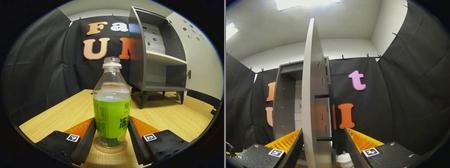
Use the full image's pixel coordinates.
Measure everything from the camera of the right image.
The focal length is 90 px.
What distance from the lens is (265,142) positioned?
1.282 feet

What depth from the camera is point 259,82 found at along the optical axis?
58.5 cm

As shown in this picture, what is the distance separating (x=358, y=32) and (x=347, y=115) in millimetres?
1889

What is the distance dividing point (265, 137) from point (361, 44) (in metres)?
2.17

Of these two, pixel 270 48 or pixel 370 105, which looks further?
pixel 270 48

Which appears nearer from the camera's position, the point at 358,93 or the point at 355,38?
the point at 358,93

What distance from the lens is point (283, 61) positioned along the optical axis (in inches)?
55.56

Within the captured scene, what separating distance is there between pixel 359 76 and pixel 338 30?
1.50 m

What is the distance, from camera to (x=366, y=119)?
529 millimetres

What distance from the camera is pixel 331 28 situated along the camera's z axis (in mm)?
1532

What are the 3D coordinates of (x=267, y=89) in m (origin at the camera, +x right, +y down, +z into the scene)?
(-0.547, 0.048, 0.563)

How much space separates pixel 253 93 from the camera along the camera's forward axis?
0.53 meters

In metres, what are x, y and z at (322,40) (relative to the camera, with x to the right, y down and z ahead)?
(-0.289, -1.050, 1.746)

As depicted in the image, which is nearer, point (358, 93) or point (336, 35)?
point (358, 93)

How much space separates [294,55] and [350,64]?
121.8cm

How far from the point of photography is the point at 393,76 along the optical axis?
0.59 meters

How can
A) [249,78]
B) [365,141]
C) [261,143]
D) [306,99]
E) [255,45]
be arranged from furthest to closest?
[255,45]
[249,78]
[261,143]
[306,99]
[365,141]

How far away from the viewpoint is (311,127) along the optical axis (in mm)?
109

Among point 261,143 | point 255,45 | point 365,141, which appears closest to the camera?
point 365,141

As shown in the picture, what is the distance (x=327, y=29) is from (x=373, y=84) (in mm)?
1595

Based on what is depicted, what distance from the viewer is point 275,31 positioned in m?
1.25

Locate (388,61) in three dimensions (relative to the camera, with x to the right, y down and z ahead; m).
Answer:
(0.417, -0.207, 0.659)

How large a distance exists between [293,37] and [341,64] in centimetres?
157.1
